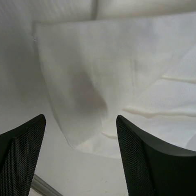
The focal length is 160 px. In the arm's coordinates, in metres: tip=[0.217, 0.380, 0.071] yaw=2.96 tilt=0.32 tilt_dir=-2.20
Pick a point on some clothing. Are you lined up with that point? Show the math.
Clothing: pixel (91, 73)
Where the gripper would land: (75, 87)
Gap right in the image ≈ 0.019 m
Gap up in the image ≈ 0.019 m
Image right, in the arm's axes = (cos(yaw), sin(yaw)) = (cos(2.96), sin(2.96)) = (-0.984, 0.181)
Image up, in the arm's axes = (-sin(yaw), cos(yaw)) = (-0.181, -0.984)
Move = gap right × image right + gap up × image up = 0.019 × (-0.984, 0.181) + 0.019 × (-0.181, -0.984) = (-0.022, -0.015) m
New position = tip + move = (0.217, 0.380) + (-0.022, -0.015) = (0.195, 0.365) m
Distance to move = √((-0.022)² + (-0.015)²) = 0.027 m
Lined up (within 0.02 m)? 0.027 ≥ 0.02, so no
